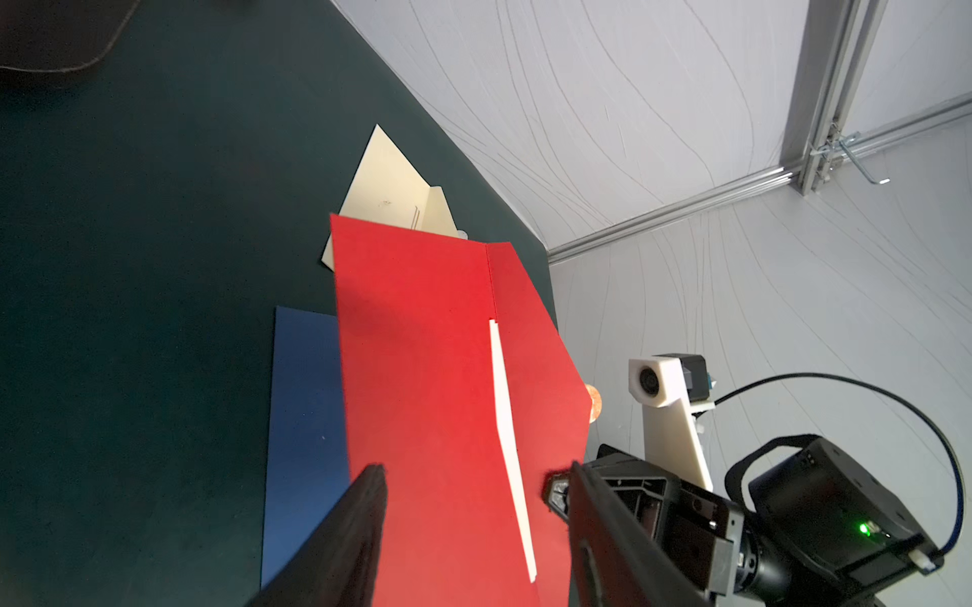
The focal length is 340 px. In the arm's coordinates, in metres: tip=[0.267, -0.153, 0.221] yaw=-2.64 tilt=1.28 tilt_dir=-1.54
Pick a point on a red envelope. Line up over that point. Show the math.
Red envelope: pixel (431, 367)
Where the gripper would land: (173, 501)
Offset right in the image ≈ 0.031 m
Offset up in the image ≈ 0.052 m
Image right, in the arm's axes = (cos(yaw), sin(yaw)) = (cos(-2.64), sin(-2.64)) = (-0.877, -0.481)
Image up, in the arm's axes = (-sin(yaw), cos(yaw)) = (0.481, -0.877)
Move = offset right × image right + offset up × image up = 0.031 × (-0.877, -0.481) + 0.052 × (0.481, -0.877) = (-0.002, -0.061) m
Goal = tip + move = (0.267, -0.153) + (-0.002, -0.061) = (0.265, -0.214) m
Distance to move = √((-0.002)² + (-0.061)²) = 0.061 m
Lined up already (within 0.02 m)? 0.061 ≥ 0.02, so no
